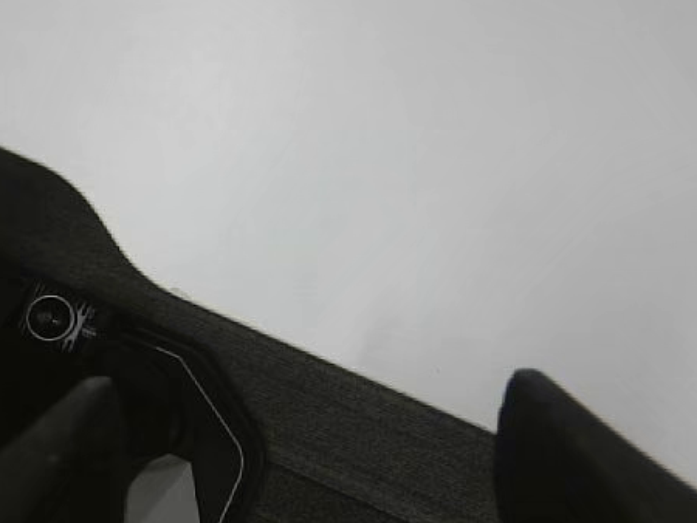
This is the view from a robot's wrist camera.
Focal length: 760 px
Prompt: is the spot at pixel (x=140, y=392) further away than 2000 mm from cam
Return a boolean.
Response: false

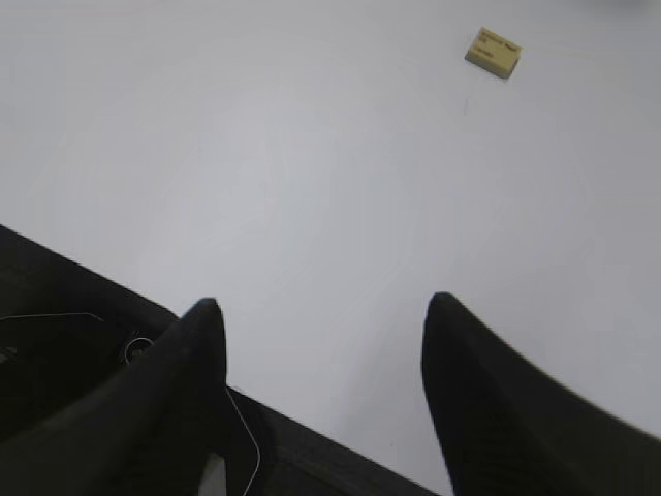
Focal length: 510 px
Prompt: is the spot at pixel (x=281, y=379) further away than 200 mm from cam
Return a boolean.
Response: true

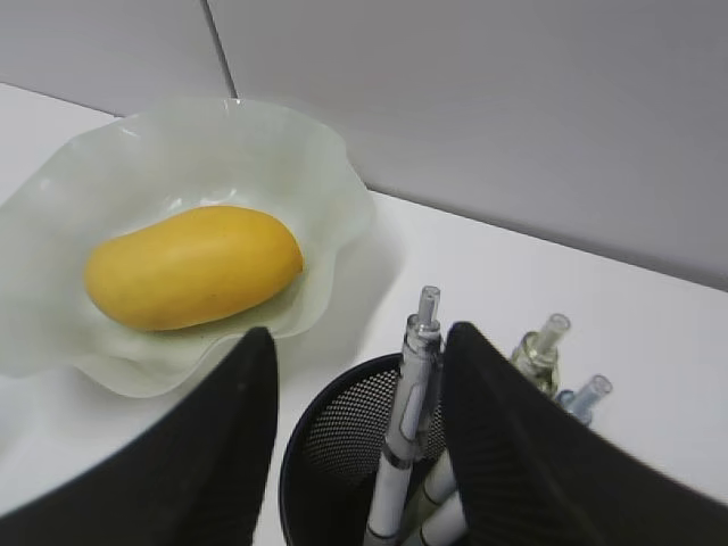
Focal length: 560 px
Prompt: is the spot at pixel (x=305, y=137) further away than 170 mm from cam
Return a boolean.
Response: true

